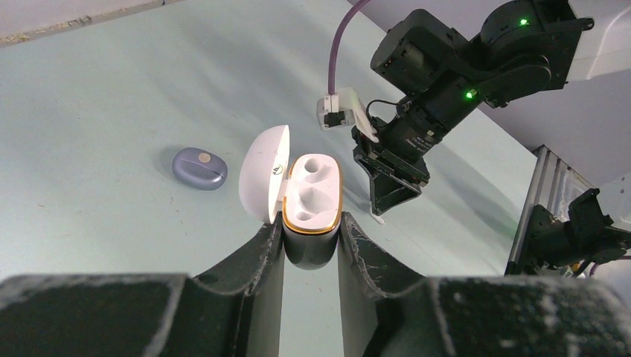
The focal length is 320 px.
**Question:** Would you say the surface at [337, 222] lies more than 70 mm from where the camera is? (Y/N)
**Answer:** Y

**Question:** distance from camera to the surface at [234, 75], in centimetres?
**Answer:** About 50.4 cm from the camera.

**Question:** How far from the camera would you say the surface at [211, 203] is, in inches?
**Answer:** Looks like 15.2 in.

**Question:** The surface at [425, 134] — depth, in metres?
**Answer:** Looks like 0.356 m.

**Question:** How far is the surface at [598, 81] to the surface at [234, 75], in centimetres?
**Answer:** I'd say 69.8 cm.

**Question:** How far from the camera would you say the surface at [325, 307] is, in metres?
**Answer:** Around 0.371 m.

